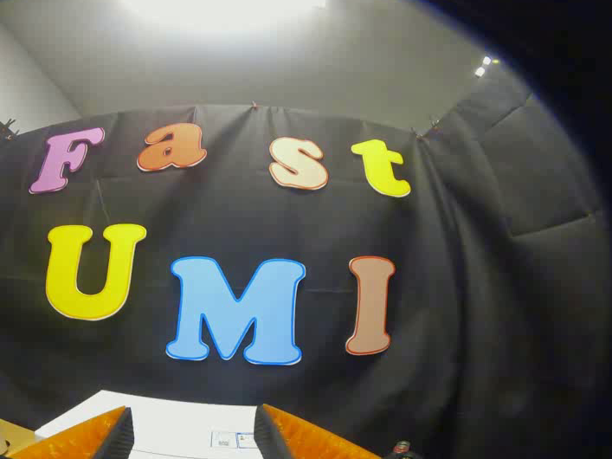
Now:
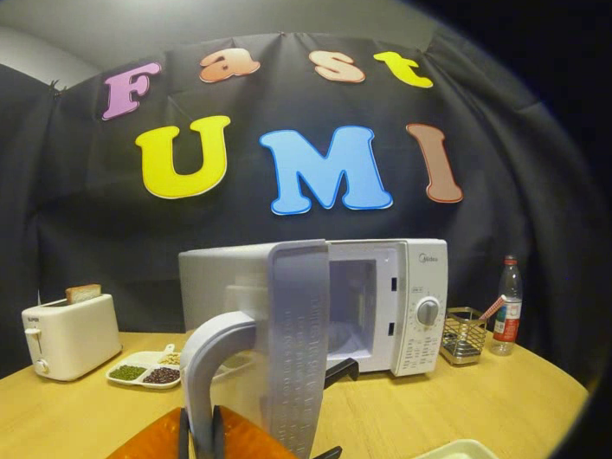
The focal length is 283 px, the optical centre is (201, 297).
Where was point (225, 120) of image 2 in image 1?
[141, 233]
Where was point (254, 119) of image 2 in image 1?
[175, 235]
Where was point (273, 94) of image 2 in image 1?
[207, 201]
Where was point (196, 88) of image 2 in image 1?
[128, 176]
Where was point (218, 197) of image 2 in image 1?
[115, 324]
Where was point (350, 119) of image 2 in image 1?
[284, 246]
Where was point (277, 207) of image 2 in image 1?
[172, 349]
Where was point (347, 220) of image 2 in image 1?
[245, 372]
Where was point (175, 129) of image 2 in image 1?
[88, 231]
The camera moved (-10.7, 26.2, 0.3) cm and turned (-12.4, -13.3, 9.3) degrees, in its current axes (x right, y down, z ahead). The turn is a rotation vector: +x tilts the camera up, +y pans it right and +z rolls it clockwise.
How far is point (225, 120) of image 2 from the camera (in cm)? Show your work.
In image 1: (141, 233)
Lens distortion: too large to triangulate
Depth ≈ 69.6 cm
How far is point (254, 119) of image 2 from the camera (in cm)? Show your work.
In image 1: (175, 235)
Lens distortion: too large to triangulate
Depth ≈ 66.9 cm
